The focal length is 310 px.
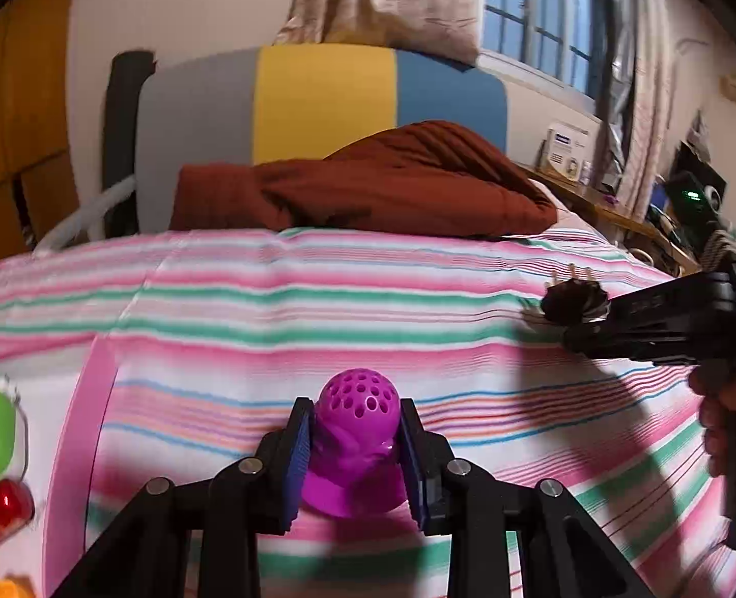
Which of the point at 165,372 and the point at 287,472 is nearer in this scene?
the point at 287,472

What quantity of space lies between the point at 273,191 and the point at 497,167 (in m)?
0.316

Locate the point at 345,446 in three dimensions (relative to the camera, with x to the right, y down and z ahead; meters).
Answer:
(-0.007, 0.045, 0.089)

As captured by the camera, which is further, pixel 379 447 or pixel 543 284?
pixel 543 284

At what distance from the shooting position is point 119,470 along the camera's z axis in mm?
99

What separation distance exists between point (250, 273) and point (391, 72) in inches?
30.85

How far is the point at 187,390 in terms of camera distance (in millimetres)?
149

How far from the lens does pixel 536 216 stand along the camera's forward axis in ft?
1.119

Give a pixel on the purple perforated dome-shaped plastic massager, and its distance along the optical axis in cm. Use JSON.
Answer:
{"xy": [358, 441], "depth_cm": 8.9}

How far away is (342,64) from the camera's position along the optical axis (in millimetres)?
679

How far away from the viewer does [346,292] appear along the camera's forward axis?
24.1 cm

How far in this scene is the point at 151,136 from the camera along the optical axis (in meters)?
0.650

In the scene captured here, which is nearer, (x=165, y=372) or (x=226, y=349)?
(x=165, y=372)

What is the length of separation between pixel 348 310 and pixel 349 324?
16 mm

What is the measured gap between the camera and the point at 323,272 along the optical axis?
0.263 m

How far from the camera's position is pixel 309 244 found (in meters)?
0.305

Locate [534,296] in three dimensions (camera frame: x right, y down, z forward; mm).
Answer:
(163, -5, 275)

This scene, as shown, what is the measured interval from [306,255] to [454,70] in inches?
33.79
